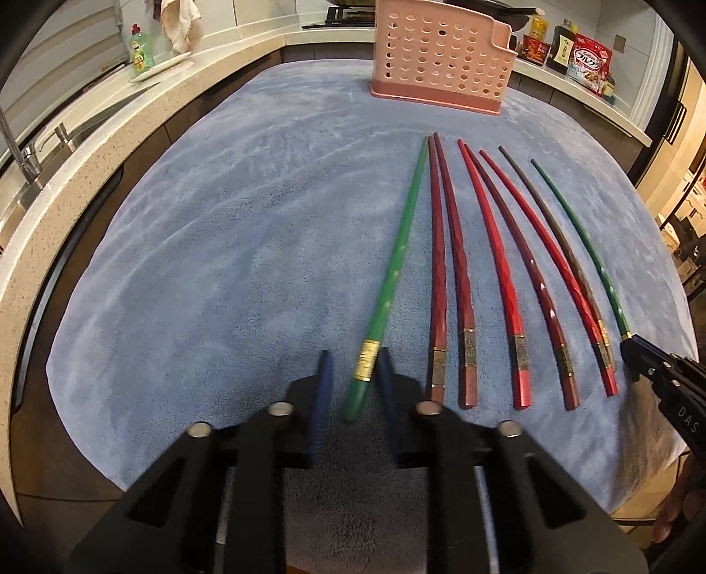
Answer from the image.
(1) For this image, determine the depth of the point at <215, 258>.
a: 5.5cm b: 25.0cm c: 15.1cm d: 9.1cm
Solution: c
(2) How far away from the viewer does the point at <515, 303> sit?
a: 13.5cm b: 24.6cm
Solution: a
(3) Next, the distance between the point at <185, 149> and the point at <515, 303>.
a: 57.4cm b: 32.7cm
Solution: b
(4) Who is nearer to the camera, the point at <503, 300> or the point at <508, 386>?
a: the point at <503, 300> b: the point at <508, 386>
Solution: b
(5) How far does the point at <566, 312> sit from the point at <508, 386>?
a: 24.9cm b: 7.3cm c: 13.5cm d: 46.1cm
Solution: b
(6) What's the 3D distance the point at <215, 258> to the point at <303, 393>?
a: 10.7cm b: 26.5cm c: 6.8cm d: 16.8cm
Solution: a
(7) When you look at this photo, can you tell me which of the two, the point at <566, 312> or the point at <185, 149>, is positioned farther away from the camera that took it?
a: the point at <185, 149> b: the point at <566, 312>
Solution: a
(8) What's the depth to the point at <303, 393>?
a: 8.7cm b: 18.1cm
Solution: a
